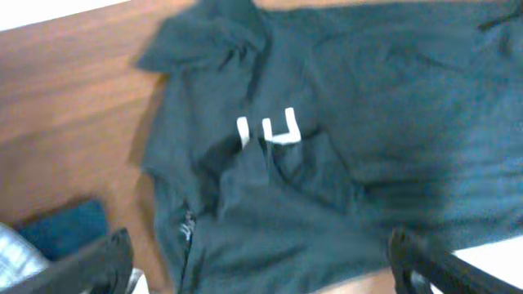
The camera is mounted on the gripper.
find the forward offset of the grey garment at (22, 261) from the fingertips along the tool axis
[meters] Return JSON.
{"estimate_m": 0.107}
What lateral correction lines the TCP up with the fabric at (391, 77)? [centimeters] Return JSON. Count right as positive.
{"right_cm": 19.0}
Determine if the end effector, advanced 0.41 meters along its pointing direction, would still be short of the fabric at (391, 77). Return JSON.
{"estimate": false}
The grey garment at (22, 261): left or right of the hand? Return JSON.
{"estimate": "left"}
